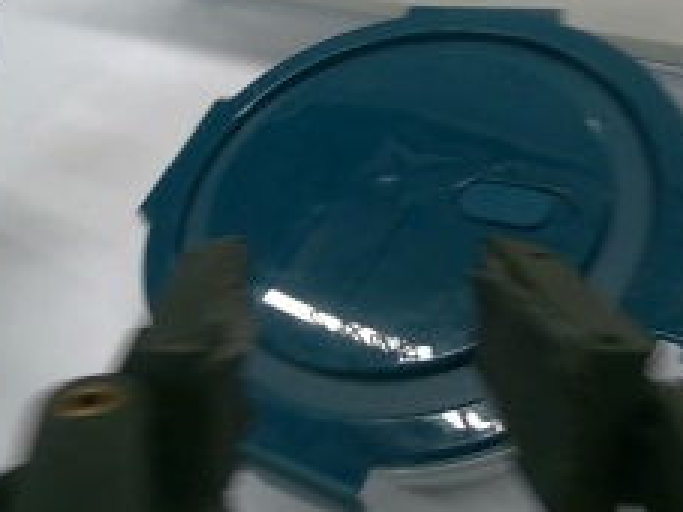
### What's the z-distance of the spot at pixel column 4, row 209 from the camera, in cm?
32.9

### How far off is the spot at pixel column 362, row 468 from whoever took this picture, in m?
0.138

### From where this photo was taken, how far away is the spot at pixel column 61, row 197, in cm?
32.3

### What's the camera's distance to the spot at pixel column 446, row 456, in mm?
125

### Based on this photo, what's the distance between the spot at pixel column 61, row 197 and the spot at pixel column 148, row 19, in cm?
14.2

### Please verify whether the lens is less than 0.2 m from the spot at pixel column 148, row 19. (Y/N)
N

